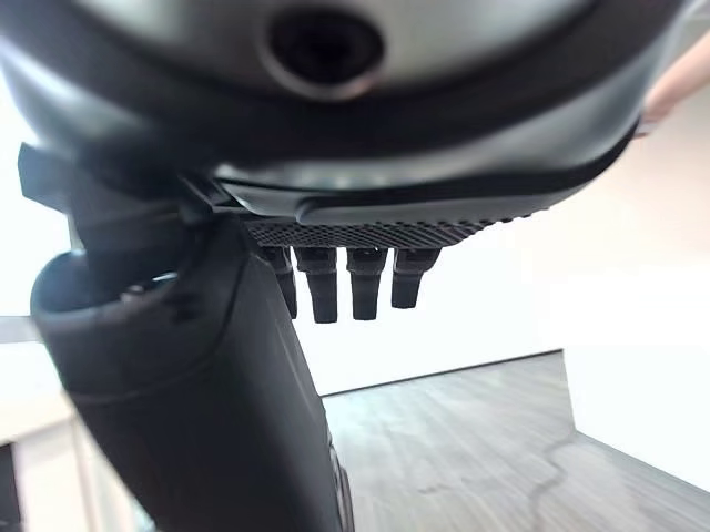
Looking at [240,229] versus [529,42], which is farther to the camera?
[240,229]

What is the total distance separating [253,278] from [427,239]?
0.147 ft

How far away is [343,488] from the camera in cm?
12.6

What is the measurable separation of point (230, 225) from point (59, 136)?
0.084 ft

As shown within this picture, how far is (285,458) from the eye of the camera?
2.67 inches

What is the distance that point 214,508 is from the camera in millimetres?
61

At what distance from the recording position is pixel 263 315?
65 mm

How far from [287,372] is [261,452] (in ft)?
0.051

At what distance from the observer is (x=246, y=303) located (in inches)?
2.40

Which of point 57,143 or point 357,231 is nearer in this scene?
point 57,143

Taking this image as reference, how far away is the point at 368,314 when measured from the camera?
17.2 centimetres

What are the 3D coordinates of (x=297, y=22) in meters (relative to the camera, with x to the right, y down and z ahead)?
(-0.007, -0.030, 0.039)

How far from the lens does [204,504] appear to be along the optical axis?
2.37 inches

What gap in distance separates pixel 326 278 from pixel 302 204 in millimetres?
89

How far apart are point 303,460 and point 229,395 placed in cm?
2.5

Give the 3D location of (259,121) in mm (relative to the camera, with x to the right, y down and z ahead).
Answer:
(-14, -23, 48)

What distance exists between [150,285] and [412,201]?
4.6cm

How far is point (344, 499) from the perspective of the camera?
0.117m

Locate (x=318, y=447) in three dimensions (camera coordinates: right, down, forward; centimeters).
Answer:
(-0.8, 4.0, 7.9)

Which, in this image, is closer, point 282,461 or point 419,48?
point 419,48

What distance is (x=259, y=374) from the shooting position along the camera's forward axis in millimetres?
64
